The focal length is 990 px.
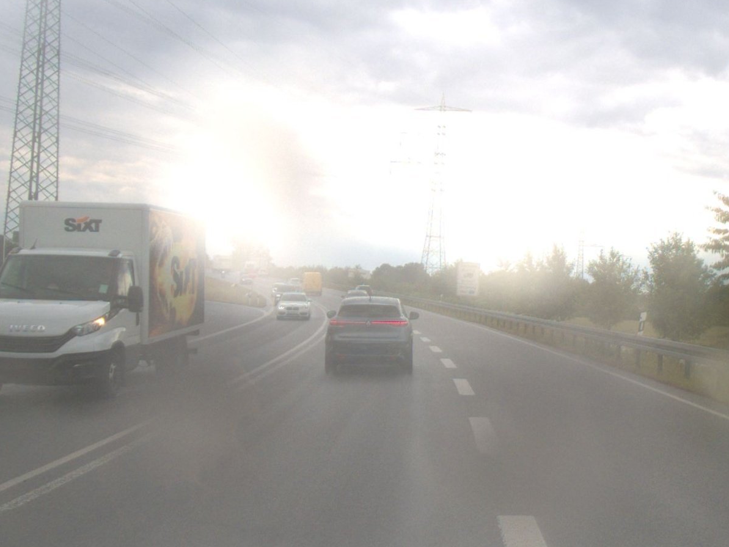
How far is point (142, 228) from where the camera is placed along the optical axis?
58.6 ft

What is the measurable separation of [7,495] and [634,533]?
4.69 meters

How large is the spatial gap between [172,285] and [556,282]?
140 ft

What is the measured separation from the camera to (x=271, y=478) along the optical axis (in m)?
8.38

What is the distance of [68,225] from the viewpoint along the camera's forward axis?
1793cm

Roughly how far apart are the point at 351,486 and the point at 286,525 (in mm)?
1426

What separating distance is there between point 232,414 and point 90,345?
138 inches

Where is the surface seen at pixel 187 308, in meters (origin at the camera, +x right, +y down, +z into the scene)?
(-3.37, 0.64, 19.28)

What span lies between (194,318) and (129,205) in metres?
2.91

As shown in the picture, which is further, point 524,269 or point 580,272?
point 524,269

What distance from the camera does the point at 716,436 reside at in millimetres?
10821

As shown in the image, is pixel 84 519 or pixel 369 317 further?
pixel 369 317

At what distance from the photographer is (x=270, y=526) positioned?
21.9 ft

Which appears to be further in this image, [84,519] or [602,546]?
[84,519]

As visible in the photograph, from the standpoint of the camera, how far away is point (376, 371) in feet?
60.6

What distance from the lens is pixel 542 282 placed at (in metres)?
59.1

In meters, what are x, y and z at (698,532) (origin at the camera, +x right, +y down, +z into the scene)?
(2.24, 1.65, 6.41)

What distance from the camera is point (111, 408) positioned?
13734mm

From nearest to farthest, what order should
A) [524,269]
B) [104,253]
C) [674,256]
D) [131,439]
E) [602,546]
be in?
[602,546] < [131,439] < [104,253] < [674,256] < [524,269]

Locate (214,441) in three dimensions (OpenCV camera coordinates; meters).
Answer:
(-1.60, 1.73, 10.77)

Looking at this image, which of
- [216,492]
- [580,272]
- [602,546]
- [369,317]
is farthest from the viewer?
[580,272]

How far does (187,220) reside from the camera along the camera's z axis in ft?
63.0

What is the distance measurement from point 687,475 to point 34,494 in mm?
5415
